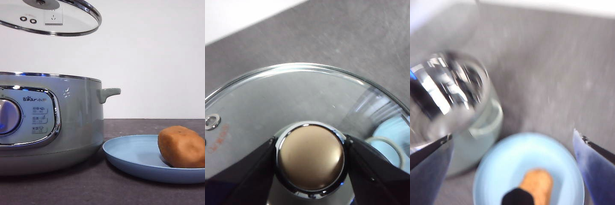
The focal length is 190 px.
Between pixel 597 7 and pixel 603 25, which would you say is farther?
pixel 597 7

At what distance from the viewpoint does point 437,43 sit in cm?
73.6

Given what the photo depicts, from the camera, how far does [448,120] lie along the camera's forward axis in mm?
493

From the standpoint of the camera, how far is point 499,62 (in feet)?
2.004

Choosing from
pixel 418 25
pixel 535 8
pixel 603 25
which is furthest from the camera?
pixel 418 25

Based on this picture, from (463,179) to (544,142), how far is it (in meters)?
0.184

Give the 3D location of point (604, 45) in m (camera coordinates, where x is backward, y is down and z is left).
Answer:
(-0.576, -0.170, -0.277)

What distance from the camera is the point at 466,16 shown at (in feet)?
2.718

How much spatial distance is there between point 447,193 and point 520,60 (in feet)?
1.342

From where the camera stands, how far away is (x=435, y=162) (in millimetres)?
94

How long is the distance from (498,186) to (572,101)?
26.0 centimetres

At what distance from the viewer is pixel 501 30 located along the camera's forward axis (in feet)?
2.365

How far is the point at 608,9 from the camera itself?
671 mm

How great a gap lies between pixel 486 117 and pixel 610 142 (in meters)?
0.257

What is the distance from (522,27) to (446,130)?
1.518ft

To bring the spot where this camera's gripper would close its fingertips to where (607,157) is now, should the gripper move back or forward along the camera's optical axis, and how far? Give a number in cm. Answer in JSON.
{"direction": "back", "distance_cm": 4.0}

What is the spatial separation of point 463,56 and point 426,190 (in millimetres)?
374

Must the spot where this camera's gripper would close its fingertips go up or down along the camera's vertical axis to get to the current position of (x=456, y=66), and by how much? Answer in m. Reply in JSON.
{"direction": "up", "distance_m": 0.109}

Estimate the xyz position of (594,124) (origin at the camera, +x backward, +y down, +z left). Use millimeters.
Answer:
(-424, 49, -179)

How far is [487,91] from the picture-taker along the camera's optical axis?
0.362 m

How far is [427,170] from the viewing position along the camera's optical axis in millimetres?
87

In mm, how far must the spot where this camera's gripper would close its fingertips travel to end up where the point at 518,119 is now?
333

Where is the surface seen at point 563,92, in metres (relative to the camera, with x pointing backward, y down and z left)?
(-0.493, -0.025, -0.131)

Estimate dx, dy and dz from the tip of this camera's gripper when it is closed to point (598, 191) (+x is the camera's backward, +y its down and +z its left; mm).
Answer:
(43, 16, -39)

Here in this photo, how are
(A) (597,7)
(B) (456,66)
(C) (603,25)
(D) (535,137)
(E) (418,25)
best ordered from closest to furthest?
(D) (535,137) → (B) (456,66) → (C) (603,25) → (A) (597,7) → (E) (418,25)

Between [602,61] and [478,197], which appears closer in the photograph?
[478,197]

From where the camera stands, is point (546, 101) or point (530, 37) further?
point (530, 37)
